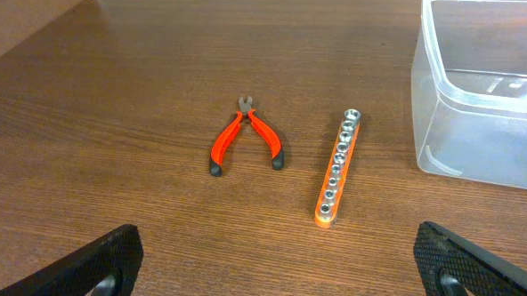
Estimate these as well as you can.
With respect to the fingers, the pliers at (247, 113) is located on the left.
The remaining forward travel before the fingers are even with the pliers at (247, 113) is 22.9 cm.
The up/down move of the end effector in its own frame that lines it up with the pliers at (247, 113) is 4.6 cm down.
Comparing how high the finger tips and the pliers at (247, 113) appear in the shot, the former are lower.
